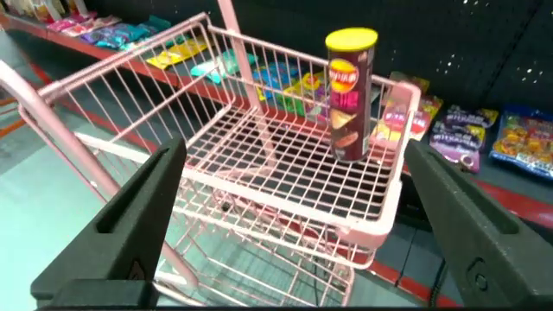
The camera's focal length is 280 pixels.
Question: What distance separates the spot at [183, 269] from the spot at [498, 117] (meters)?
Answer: 0.841 meters

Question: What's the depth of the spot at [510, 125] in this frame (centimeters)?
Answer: 65.6 centimeters

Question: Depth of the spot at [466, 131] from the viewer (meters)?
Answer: 0.677 meters

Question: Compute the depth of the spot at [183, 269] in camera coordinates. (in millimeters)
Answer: 576 millimeters

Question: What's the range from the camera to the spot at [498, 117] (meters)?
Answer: 0.710 meters

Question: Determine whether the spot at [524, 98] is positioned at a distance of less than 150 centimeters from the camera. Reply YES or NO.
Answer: YES

